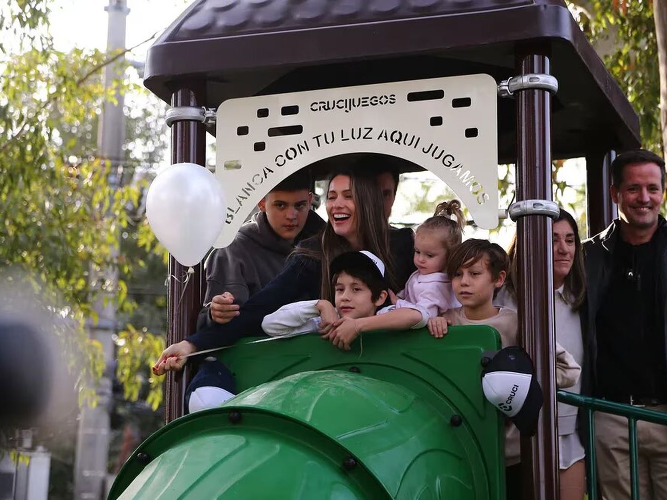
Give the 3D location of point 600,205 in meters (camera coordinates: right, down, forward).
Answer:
(1.33, -0.22, 5.30)

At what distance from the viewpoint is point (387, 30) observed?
3.66 meters

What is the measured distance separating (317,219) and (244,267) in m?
0.46

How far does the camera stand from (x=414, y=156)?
3.74 metres

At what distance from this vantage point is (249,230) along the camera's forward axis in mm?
4494

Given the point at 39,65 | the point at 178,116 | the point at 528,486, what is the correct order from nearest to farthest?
the point at 528,486, the point at 178,116, the point at 39,65

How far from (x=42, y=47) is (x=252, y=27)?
602cm

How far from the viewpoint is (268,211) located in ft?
14.7

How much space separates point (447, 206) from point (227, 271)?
95 cm

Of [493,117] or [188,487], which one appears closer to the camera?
[188,487]

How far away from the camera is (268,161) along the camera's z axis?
3.99 meters

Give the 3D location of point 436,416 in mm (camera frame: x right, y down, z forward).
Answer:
(317, 512, 3281)

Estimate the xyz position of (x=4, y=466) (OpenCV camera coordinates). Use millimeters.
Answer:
(-388, 255, 1263)

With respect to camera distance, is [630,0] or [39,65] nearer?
[630,0]

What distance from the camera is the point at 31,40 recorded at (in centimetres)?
923

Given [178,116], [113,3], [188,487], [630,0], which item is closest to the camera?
[188,487]

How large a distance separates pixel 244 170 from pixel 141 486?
166 centimetres

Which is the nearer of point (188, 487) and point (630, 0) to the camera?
point (188, 487)

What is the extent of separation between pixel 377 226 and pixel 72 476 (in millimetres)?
19994

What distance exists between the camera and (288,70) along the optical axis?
415 cm

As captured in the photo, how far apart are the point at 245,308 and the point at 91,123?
24823 mm

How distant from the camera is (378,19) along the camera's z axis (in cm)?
369

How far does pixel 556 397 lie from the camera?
135 inches
